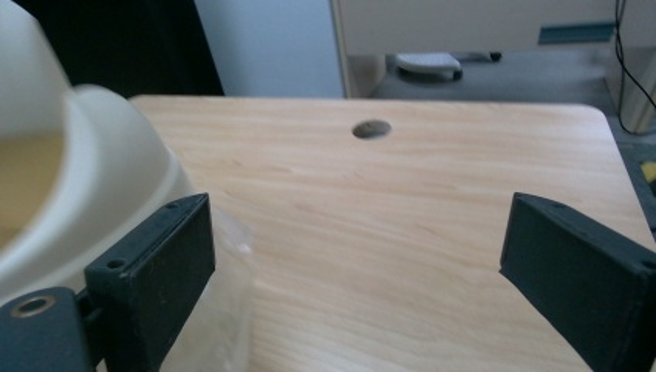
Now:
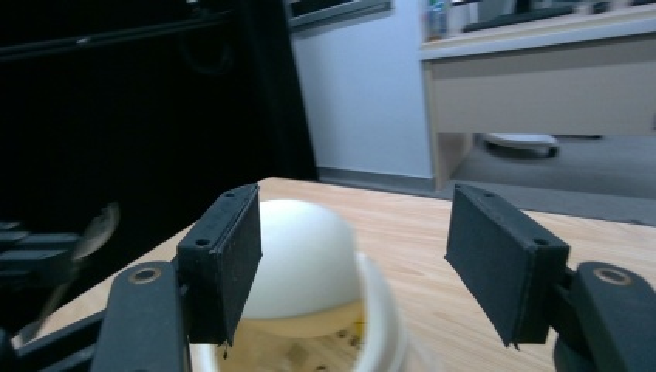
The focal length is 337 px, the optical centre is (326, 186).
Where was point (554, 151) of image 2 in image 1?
[458, 75]
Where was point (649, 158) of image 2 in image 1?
[535, 78]
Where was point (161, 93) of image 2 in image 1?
out of view
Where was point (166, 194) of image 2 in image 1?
hidden
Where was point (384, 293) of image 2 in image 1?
[118, 130]
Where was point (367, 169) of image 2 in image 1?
hidden
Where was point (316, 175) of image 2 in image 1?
hidden
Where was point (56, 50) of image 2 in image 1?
out of view
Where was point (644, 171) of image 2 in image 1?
[530, 90]
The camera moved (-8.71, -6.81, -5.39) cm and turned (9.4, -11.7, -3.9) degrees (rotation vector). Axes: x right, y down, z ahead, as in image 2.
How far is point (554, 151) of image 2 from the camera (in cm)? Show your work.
Same point in image 1: (458, 75)
Lens distortion: small
Corrected for the turn = (458, 75) rotated by (-9.4, 11.7, 3.9) degrees = (544, 137)
Disparity in y = 137 - 151 = -14 px
Pixels from centre = 137 - 186 = -49 px
Depth = (focal length * move down - pixels from centre * move ahead) / disparity = (337 * (-6.81) - (-49) * (-5.39)) / (-14) = (-2294.97 - 264.11) / (-14) = -2559.08 / (-14) = 182.8 cm
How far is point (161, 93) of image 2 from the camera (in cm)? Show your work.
Same point in image 1: out of view, so can't triangulate
Depth by eye ≈ 145.2 cm
